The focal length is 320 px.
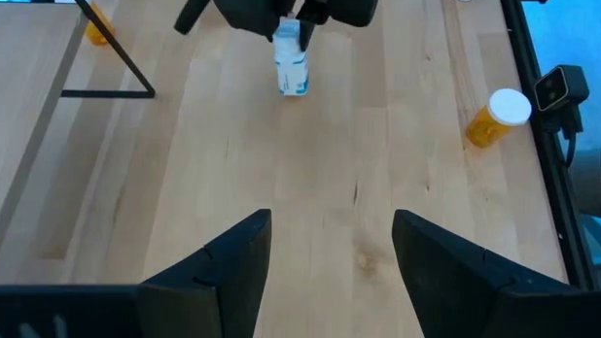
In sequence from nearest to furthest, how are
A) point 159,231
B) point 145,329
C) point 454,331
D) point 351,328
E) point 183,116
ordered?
point 145,329, point 454,331, point 351,328, point 159,231, point 183,116

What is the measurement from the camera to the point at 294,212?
376 millimetres

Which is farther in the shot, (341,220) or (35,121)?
(341,220)

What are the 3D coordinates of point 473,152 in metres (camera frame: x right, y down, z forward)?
(0.225, -0.021, 0.407)

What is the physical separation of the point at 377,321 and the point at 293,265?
107mm

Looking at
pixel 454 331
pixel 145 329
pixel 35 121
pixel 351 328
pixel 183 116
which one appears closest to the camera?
pixel 145 329

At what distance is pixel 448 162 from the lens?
1.317 ft

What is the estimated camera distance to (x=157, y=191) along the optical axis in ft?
1.270

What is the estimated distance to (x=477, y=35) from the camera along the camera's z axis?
486 millimetres

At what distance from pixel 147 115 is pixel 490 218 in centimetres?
46.1

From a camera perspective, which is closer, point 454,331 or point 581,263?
point 454,331

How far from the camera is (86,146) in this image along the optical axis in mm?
412

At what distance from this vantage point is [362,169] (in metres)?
0.398

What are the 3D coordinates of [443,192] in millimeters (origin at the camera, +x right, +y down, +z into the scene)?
(177, 29, 385)

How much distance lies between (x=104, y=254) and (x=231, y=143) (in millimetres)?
197

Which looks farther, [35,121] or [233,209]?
[233,209]

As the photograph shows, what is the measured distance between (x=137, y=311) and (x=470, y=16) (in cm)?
60.7

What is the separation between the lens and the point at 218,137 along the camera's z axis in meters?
0.417

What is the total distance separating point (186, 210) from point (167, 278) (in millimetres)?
337

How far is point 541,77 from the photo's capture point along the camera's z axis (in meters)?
0.438

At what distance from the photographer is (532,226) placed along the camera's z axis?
36.8cm

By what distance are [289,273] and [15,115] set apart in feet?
0.943

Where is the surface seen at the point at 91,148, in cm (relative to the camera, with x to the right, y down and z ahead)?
(-27.3, -2.7, 41.1)
